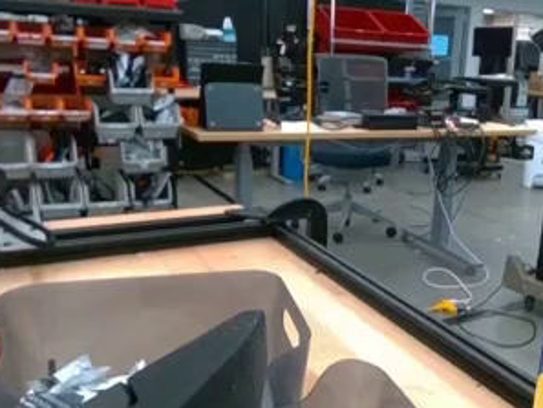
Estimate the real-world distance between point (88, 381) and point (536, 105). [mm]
4838 mm.
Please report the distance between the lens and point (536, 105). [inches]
180.1 in.
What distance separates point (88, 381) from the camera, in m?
0.410 m.
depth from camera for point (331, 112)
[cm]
284.9 cm.
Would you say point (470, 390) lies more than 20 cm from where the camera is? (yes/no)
Yes.
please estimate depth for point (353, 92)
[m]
2.881 m.
